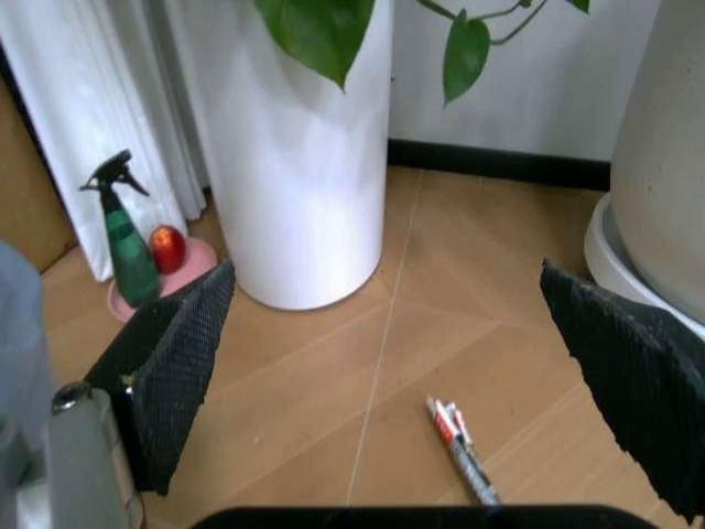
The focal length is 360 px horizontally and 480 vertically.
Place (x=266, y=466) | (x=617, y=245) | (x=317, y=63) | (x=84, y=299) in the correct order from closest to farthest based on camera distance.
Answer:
(x=317, y=63) < (x=266, y=466) < (x=617, y=245) < (x=84, y=299)

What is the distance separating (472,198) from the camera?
3.055 ft

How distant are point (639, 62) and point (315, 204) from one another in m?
0.790

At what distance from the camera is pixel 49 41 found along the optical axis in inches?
23.88

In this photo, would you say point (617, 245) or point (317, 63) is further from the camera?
point (617, 245)

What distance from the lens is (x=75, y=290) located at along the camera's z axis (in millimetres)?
782

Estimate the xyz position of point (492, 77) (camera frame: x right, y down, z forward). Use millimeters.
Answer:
(368, -365, 905)

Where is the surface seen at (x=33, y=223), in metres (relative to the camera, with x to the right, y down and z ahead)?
(-0.695, -0.076, 0.784)

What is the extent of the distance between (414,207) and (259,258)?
1.428ft

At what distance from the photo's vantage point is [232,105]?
1.721 feet

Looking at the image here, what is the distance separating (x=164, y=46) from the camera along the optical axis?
2.577 ft

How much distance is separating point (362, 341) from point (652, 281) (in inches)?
18.48

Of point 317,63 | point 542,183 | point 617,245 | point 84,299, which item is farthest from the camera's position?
point 542,183

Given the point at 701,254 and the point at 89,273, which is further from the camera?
the point at 89,273

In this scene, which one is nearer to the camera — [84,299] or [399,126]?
[84,299]

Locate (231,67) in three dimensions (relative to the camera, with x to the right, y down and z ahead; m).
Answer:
(-0.162, -0.209, 0.495)

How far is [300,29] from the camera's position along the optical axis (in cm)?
39.0

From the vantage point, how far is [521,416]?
55.3 cm

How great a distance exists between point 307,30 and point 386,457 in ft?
1.430

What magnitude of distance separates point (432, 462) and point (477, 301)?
285 millimetres

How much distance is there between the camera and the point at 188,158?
0.871m

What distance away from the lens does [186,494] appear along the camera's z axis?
50.4 cm

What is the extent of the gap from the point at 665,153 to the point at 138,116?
883mm
